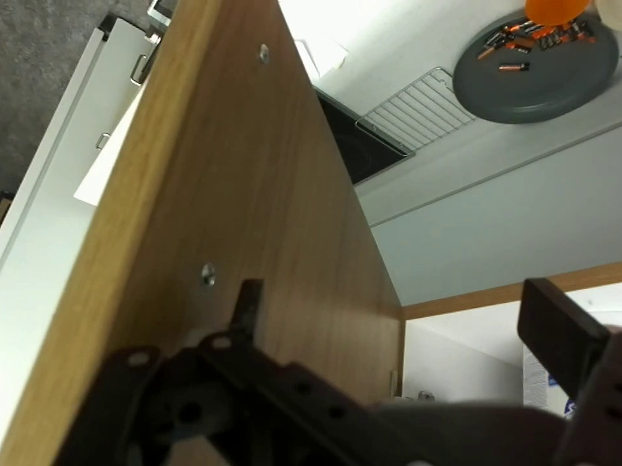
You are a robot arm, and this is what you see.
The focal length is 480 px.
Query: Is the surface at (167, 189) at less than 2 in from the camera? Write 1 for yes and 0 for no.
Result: 0
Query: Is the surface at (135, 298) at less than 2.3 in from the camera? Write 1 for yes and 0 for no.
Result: 0
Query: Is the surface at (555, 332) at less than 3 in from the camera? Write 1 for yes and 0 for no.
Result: 0
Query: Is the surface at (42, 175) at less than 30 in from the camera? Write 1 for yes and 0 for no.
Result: 0
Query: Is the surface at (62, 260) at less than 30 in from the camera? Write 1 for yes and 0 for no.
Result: 0
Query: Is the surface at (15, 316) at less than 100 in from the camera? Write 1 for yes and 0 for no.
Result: 1
